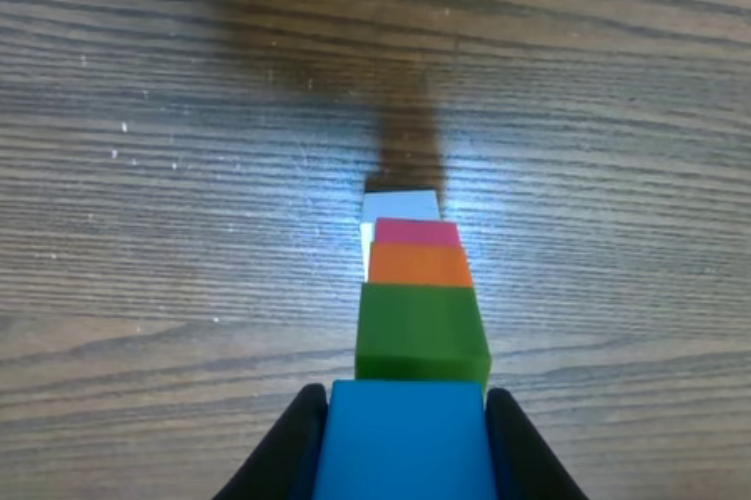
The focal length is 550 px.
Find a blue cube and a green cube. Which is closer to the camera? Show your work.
Blue cube: pixel (407, 492), depth ≈ 7.6 cm
Green cube: pixel (422, 338), depth ≈ 10.9 cm
Depths: 7.6 < 10.9
Answer: blue cube
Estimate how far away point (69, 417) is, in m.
0.242
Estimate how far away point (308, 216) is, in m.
0.201
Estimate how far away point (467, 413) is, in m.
0.087
